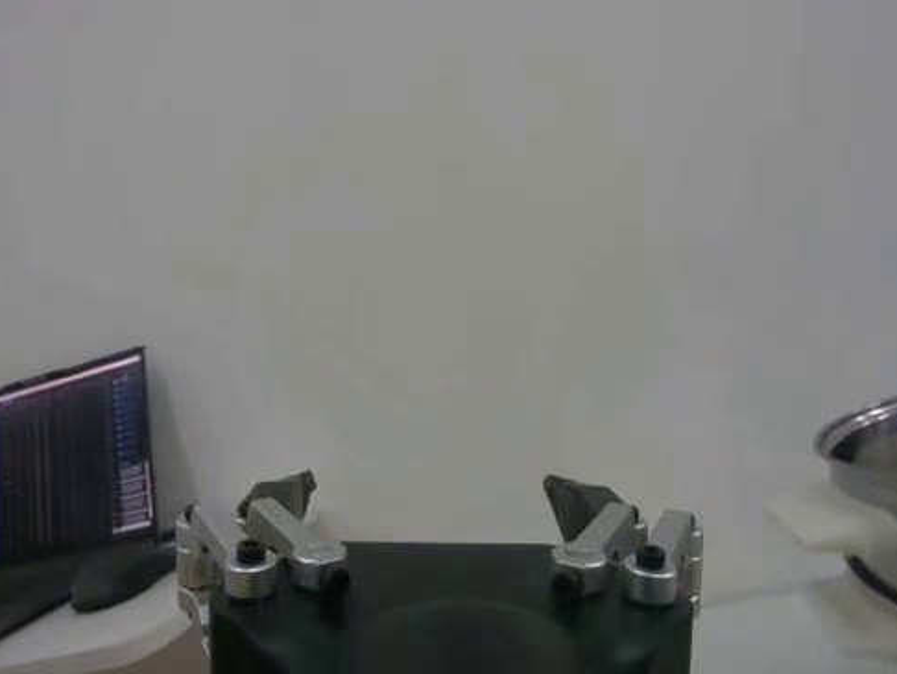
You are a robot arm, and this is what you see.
<question>how far away is the cooker handle from the camera in this shot
Answer in mm.</question>
<answer>325</answer>
<question>The length of the cooker handle is what, in mm?</question>
<answer>66</answer>
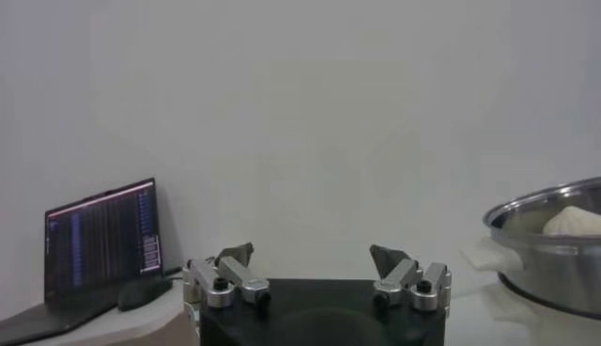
<question>how far away is the cooker handle at [491, 258] from the camera in this shot
Answer in mm.</question>
<answer>338</answer>
